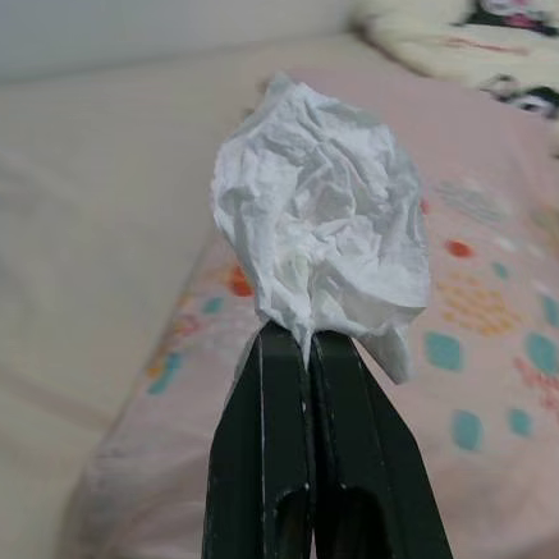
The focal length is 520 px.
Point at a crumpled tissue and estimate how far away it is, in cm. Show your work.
Pixel: (324, 220)
Edge pixels: (212, 189), (428, 256)
Size in pixels = sqrt((428 - 212)^2 + (256 - 189)^2) = 226 px
True size ≈ 5.3 cm
Depth = focal length * true size / size in pixels = 520 * 5.3 / 226 = 12.2 cm
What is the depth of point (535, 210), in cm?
53.3
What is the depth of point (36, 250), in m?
0.588
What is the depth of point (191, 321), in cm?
39.0
